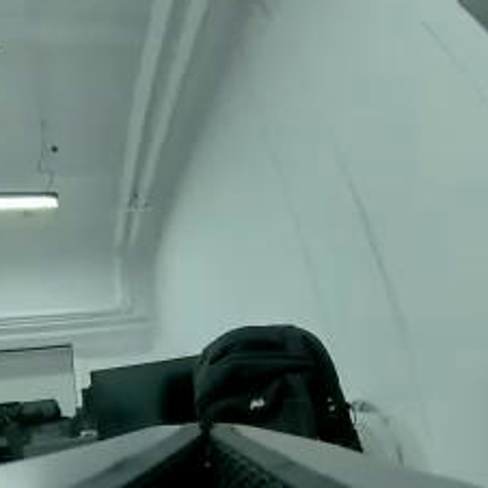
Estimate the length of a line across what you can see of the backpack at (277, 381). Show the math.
Physical size ≈ 29.7 cm
Endpoints: (195, 372), (339, 389)
Size in pixels = √((339 - 195)² + (389 - 372)²) = 145 px
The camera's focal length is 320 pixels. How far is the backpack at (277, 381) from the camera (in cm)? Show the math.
Depth = focal length · physical size / size in pixels = 320 · 29.7 / 145 = 65.5 cm
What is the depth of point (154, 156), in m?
2.426
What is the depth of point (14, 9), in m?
1.579
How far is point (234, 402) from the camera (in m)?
0.617
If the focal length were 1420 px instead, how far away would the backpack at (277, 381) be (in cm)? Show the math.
Depth = focal length · physical size / size in pixels = 1420 · 29.7 / 145 = 290.9 cm
